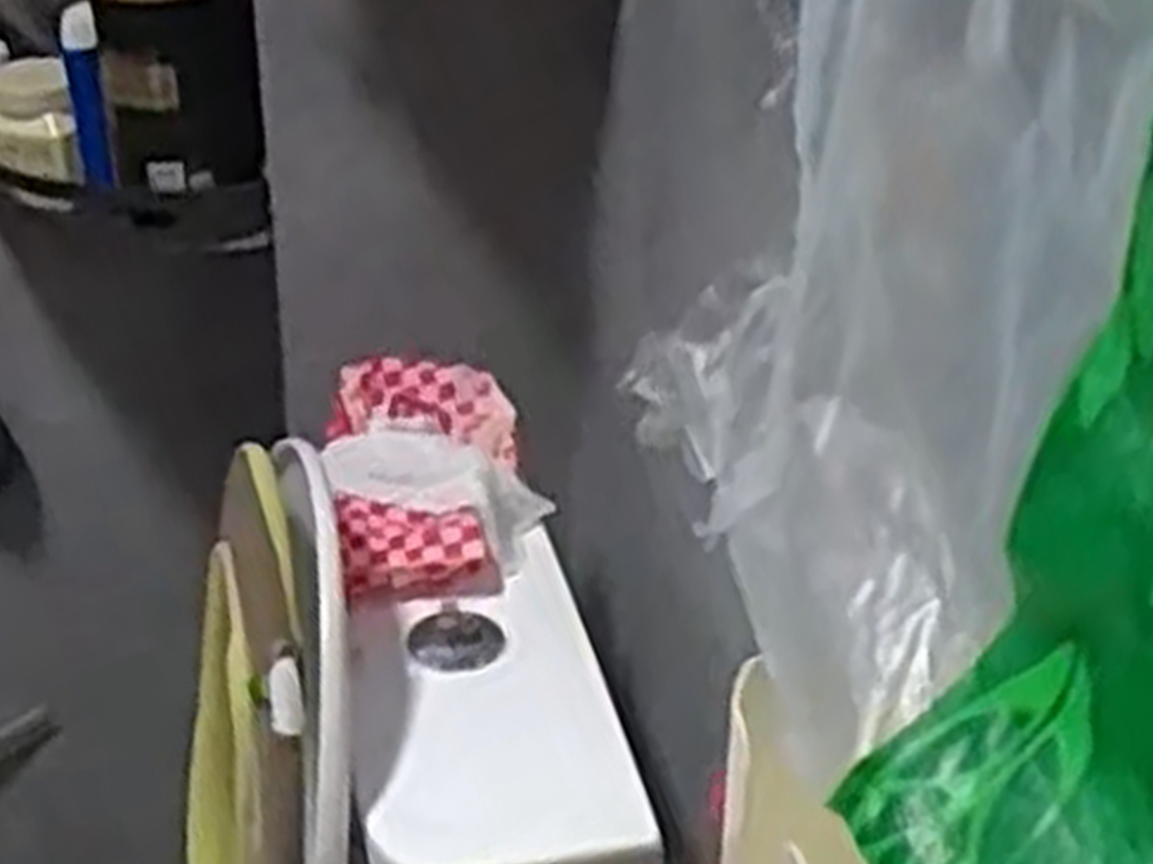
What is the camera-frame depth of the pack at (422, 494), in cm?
108.5
